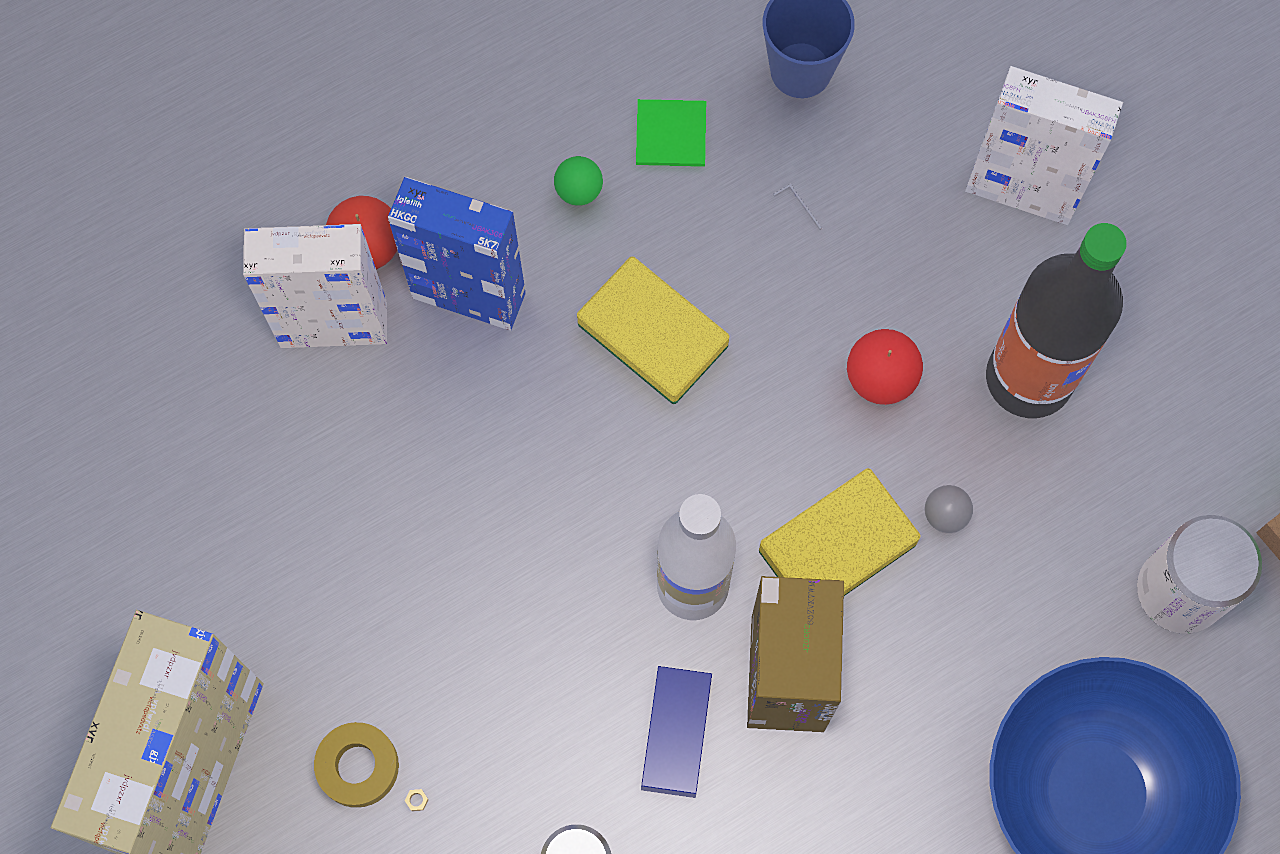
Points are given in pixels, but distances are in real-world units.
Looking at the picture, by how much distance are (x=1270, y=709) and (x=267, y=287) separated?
878 millimetres

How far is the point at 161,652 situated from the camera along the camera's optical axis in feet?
4.861

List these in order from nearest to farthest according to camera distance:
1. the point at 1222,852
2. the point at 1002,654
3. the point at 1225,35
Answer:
1. the point at 1222,852
2. the point at 1002,654
3. the point at 1225,35

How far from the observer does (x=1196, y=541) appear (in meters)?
1.604

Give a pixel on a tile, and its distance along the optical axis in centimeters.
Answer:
(671, 132), 182.2 centimeters

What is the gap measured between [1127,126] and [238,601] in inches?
34.56

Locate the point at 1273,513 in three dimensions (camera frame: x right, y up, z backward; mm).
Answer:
(531, -72, -1724)

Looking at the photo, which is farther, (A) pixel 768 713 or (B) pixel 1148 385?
(B) pixel 1148 385

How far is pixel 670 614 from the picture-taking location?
5.577ft

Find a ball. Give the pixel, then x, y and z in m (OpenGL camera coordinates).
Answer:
(578, 180), at (-0.053, 0.212, -1.770)

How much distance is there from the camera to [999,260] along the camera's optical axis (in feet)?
5.878

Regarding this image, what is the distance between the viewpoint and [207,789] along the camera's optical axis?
1603 millimetres

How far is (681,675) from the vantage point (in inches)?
65.25

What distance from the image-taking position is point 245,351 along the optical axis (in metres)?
1.768

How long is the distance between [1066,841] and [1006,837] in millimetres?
86

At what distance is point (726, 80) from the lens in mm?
1843

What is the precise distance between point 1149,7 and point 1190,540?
0.536 metres

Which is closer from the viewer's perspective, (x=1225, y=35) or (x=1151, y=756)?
(x=1151, y=756)

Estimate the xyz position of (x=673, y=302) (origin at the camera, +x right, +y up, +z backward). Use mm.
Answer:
(29, 106, -1753)
